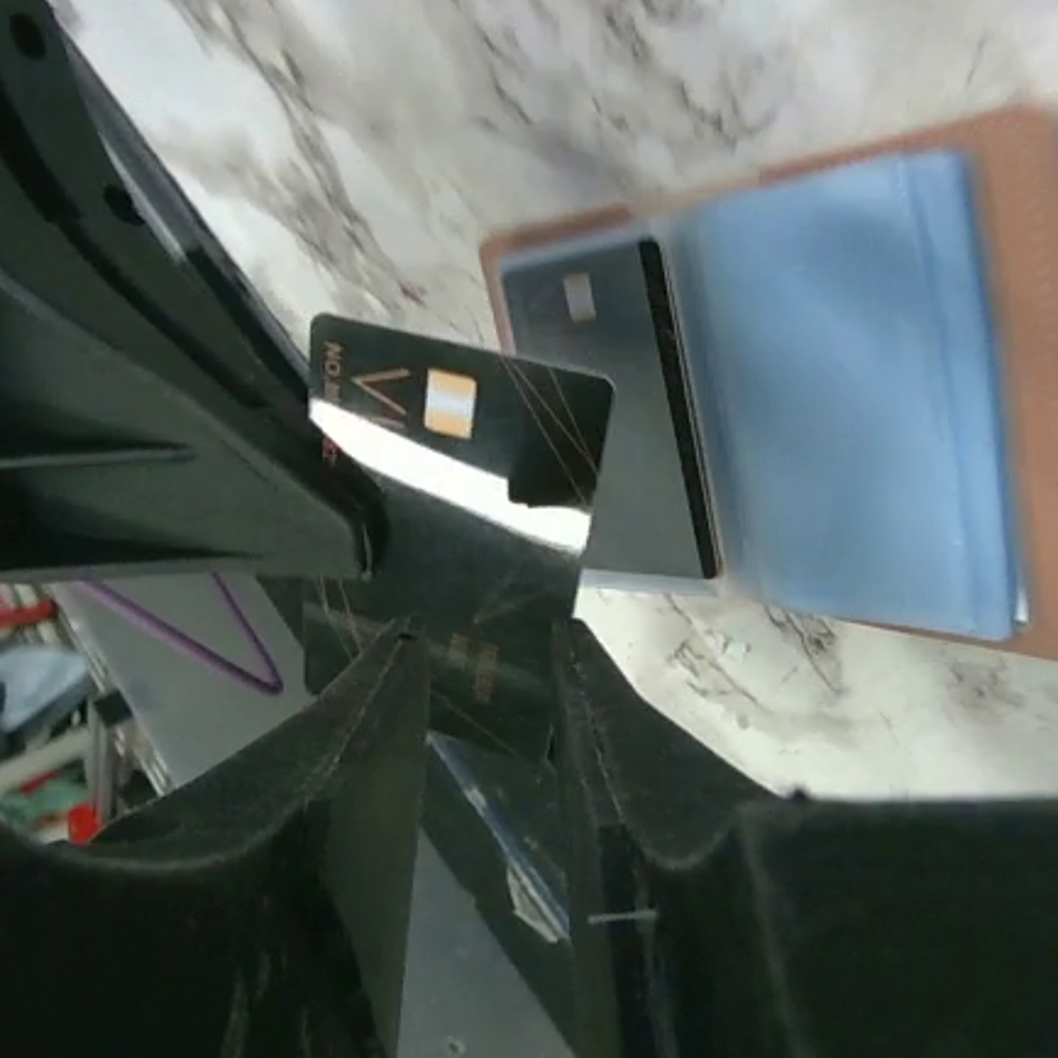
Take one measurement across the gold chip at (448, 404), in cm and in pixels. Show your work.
Real span ≈ 1.1 cm
Edges: (444, 436), (453, 373)
Span in pixels = sqrt((453 - 444)^2 + (436 - 373)^2) = 64 px
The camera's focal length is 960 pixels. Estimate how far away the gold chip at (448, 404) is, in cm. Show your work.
Depth = focal length * real span / span in pixels = 960 * 1.1 / 64 = 16.5 cm
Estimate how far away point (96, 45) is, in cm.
43.8
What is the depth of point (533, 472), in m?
0.17
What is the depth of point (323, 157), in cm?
33.2
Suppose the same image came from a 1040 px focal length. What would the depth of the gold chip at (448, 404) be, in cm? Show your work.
Depth = focal length * real span / span in pixels = 1040 * 1.1 / 64 = 17.9 cm
